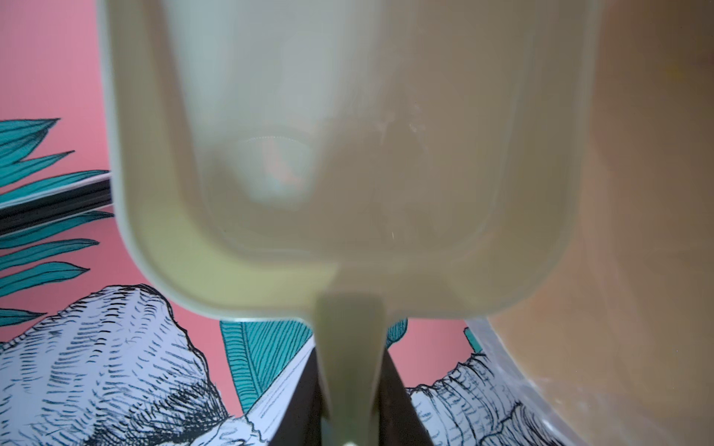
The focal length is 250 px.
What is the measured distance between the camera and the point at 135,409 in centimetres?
35.6

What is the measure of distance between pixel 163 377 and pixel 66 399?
13.2cm

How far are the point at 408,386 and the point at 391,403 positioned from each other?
367mm

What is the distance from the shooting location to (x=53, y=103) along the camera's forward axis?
311 millimetres

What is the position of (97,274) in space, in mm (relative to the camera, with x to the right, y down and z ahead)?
(-416, 92, 412)

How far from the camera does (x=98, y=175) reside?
42.7 centimetres

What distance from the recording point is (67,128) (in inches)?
13.58

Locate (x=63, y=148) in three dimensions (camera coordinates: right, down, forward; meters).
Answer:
(-0.420, -0.092, 0.367)

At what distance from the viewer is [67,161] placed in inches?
15.21

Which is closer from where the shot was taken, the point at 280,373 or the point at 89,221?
the point at 280,373

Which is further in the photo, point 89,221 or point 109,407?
point 89,221

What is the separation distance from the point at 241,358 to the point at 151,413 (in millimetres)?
135

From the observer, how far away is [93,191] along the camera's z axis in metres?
0.435

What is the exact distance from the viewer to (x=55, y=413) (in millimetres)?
352

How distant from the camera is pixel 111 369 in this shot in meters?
0.369

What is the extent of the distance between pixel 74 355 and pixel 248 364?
26.0 centimetres
